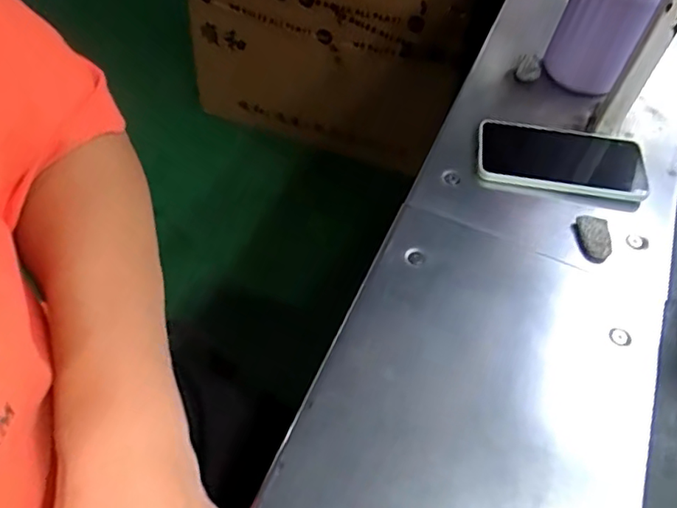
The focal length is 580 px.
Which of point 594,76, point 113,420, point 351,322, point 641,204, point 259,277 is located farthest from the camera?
point 259,277

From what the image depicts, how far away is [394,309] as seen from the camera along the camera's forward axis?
0.459 metres

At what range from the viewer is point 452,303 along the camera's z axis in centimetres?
47.1

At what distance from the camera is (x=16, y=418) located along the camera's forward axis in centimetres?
19.8

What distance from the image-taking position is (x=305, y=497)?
0.392 meters

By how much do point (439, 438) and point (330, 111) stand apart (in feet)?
3.881

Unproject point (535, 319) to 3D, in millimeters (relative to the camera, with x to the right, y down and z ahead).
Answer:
(158, 53, 470)

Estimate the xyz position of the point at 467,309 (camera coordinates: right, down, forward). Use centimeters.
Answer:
(10.4, 4.5, 46.9)

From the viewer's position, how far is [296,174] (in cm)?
162.1

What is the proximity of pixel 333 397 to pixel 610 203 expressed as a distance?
0.334 meters

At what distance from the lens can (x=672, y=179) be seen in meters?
0.593

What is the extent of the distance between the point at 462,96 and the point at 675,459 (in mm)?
392

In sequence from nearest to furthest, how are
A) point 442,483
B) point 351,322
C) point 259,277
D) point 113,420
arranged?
point 113,420, point 442,483, point 351,322, point 259,277

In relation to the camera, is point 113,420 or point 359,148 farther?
point 359,148

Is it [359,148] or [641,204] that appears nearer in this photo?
[641,204]

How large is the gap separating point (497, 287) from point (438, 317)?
2.56 inches

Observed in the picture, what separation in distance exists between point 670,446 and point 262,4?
4.028 ft

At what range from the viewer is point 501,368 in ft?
1.453

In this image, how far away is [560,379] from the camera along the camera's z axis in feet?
1.460

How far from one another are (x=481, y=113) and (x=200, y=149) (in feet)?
3.962

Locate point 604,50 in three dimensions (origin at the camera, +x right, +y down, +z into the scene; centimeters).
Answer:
(27.6, -21.1, 60.4)

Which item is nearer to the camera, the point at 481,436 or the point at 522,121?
the point at 481,436

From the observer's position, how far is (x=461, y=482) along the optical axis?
0.404 meters
